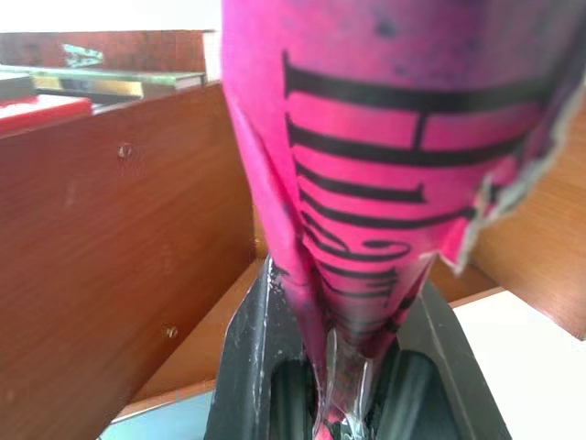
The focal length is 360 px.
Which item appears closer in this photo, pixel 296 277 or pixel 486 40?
pixel 486 40

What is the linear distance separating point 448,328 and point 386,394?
0.02 m

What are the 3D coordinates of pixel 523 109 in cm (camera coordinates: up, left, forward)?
(1.2, -2.4, 3.7)

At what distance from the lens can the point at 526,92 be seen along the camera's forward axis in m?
0.04

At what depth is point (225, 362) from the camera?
61 millimetres

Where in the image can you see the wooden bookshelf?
(110, 238)

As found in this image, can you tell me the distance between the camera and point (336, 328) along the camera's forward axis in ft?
0.21

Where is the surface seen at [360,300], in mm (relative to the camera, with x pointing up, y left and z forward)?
(-12, -10, 55)

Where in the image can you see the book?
[41, 112]

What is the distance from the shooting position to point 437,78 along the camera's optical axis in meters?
0.03

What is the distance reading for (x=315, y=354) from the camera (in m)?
0.06

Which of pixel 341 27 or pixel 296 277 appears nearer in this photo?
pixel 341 27

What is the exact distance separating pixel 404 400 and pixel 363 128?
0.05 m

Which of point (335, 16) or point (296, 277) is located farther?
point (296, 277)

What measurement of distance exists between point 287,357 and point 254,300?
14 mm

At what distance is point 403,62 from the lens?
34 millimetres

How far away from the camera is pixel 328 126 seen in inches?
1.55

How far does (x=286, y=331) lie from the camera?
0.06m
